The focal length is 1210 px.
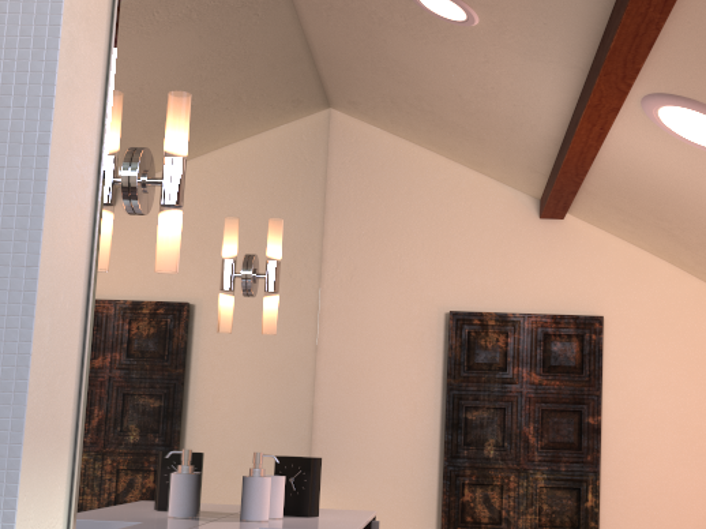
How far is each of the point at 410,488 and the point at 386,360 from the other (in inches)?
21.6

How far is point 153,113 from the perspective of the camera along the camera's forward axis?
7.48 feet

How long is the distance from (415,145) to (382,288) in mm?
649

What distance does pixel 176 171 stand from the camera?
2168 millimetres

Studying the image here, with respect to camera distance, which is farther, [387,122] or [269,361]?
[387,122]

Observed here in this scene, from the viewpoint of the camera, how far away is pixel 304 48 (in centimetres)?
441

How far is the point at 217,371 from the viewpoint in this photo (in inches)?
117

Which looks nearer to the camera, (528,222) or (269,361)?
(269,361)

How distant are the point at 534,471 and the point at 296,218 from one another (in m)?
1.52

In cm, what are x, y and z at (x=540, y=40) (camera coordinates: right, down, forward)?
(52, -62, 336)

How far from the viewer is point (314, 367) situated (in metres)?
5.08

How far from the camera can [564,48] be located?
3329mm

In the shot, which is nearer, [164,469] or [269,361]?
[164,469]

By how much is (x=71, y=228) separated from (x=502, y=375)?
3.38 meters

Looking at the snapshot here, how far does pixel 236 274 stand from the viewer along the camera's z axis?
3.19 meters

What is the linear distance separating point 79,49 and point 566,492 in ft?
11.6

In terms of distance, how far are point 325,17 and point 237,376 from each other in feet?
4.68

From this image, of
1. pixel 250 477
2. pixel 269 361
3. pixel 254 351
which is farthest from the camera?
pixel 269 361

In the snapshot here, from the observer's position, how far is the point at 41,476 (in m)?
1.77

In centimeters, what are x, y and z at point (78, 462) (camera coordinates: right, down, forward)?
(-43, 31, 190)

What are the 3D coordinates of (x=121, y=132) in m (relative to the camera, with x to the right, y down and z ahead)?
(-0.39, -0.22, 2.07)

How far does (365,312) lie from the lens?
517 centimetres

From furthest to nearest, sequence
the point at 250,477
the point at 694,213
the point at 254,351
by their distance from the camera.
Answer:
the point at 694,213 > the point at 254,351 > the point at 250,477
